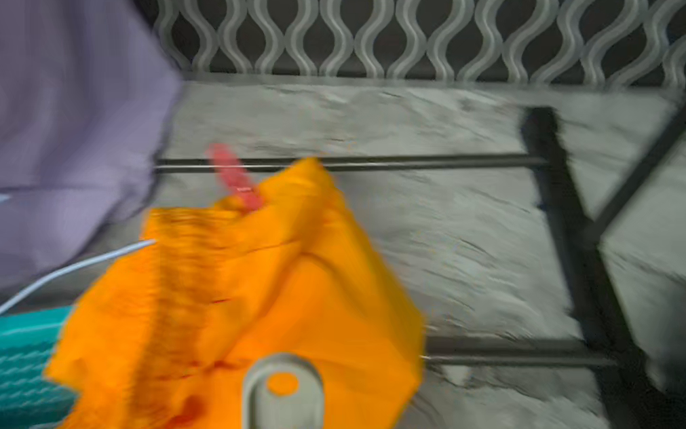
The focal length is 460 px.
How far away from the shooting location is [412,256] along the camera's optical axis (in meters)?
0.43

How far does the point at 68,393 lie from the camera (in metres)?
0.31

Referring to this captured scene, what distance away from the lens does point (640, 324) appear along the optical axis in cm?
40.1

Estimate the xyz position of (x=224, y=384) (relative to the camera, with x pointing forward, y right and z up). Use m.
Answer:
(0.253, -0.070, -0.093)

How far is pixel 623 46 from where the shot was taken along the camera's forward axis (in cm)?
55.6

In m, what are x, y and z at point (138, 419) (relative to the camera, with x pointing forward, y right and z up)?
(0.217, -0.107, -0.099)

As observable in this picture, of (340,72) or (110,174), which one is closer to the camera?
(110,174)

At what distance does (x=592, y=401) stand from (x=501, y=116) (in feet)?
0.97

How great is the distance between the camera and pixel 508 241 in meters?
0.44

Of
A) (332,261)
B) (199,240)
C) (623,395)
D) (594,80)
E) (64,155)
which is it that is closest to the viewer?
(199,240)

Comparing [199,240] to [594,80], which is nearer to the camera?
[199,240]

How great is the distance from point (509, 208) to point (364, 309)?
25.9cm

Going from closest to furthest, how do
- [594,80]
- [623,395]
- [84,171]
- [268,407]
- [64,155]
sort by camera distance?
[268,407]
[623,395]
[64,155]
[84,171]
[594,80]

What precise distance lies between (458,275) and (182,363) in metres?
0.26

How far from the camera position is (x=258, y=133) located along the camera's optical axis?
51.4 cm

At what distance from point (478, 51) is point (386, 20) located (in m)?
0.11

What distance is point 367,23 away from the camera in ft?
1.77

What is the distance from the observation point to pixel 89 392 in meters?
0.26

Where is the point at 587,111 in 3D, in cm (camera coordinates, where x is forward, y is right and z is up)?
(55.4, 26.3, 10.2)

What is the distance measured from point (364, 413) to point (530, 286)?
0.24 meters

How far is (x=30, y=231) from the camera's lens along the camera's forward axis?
35.4cm

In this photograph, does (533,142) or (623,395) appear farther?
(533,142)

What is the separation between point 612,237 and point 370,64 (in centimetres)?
30.9
